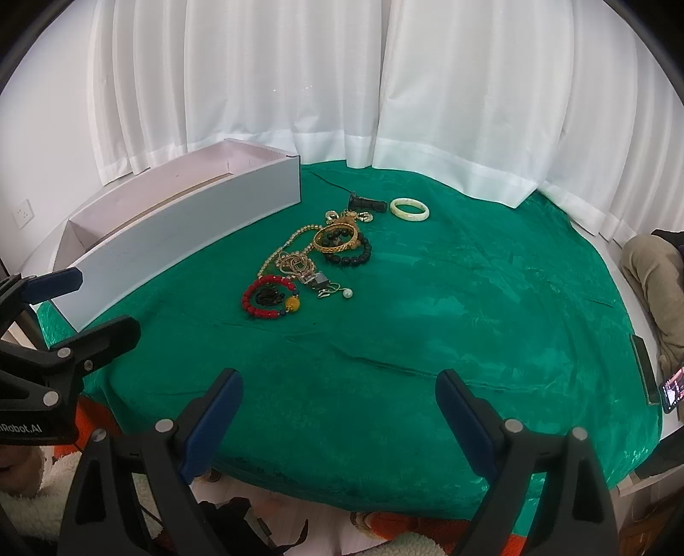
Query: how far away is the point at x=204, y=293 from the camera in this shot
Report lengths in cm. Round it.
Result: 28
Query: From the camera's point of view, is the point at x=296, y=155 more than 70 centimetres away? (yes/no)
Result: No.
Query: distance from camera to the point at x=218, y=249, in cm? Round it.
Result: 35
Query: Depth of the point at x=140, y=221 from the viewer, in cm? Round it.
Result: 25
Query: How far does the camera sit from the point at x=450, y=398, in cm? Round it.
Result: 9
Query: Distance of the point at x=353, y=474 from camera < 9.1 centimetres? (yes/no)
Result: No.
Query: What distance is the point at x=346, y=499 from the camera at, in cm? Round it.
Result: 17
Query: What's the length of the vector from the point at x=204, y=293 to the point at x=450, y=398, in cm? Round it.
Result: 29
